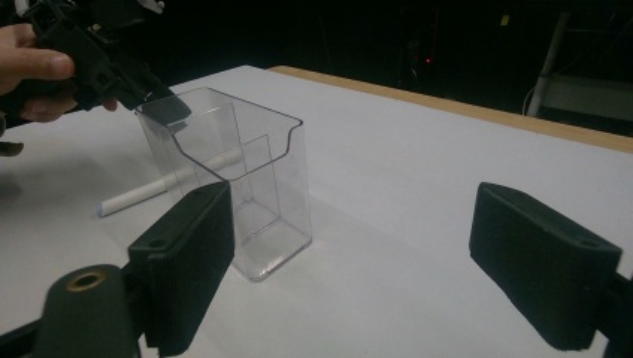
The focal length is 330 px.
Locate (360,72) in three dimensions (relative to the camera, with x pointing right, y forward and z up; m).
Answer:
(0.241, 1.756, 0.577)

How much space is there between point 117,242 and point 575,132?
547 mm

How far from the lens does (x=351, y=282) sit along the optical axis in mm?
221

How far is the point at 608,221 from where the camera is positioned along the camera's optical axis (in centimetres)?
25.7

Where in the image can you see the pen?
[160,187]

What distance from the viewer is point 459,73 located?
6.521 ft

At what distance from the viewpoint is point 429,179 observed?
0.322 m

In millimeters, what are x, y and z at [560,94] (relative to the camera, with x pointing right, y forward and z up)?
(1124, 1480, 387)

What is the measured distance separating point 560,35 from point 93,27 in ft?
5.563

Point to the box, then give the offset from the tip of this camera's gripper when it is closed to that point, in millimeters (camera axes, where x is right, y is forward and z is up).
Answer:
(239, 179), offset (-51, 65, 6)

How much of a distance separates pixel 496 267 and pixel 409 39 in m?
2.228

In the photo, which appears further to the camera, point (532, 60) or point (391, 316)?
point (532, 60)

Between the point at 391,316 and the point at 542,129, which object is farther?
the point at 542,129

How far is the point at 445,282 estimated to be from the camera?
0.217 m

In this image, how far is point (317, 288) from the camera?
0.219 metres

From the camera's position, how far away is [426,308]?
20.2 centimetres

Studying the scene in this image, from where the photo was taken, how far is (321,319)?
0.199 meters

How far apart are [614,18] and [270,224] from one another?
1880mm

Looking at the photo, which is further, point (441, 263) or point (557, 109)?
point (557, 109)
